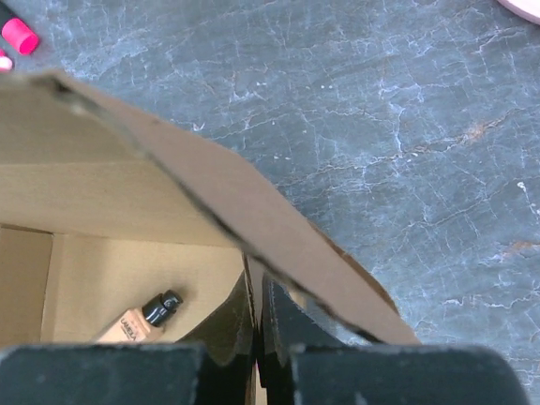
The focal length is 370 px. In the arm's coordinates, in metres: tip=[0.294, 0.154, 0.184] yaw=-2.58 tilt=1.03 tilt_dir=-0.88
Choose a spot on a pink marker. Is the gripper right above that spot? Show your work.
Pink marker: at (22, 37)
Spot straight below the gripper: (304, 280)
Gap right in the image ~ -0.290 m
Gap up in the image ~ 0.255 m
Image right, in the arm's axes = (cos(yaw), sin(yaw)) = (cos(-2.58), sin(-2.58)) = (-0.846, -0.533)
Image up, in the arm's axes = (-sin(yaw), cos(yaw)) = (0.533, -0.846)
Move = gap right * image right + gap up * image up = -0.290 * (-0.846, -0.533) + 0.255 * (0.533, -0.846) = (0.381, -0.061) m
Target = tip + move = (0.294, 0.154) + (0.381, -0.061) = (0.675, 0.093) m
Distance to move = sqrt(0.381**2 + (-0.061)**2) = 0.386 m
Lined up (within 0.02 m)? 0.386 >= 0.02, so no
